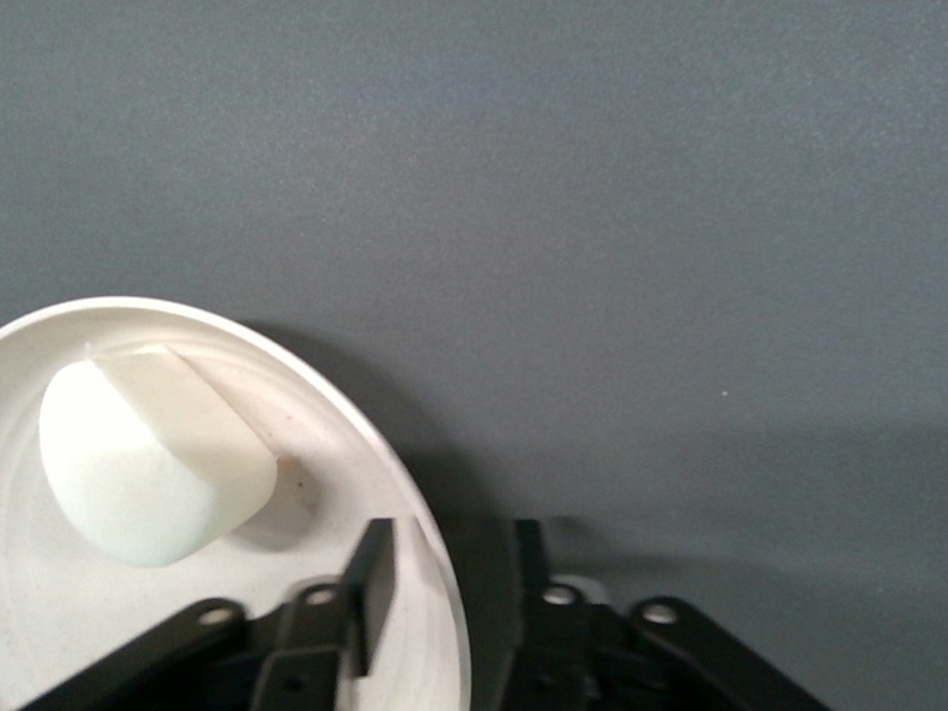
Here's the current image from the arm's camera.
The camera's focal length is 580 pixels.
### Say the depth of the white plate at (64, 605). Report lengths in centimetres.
20.1

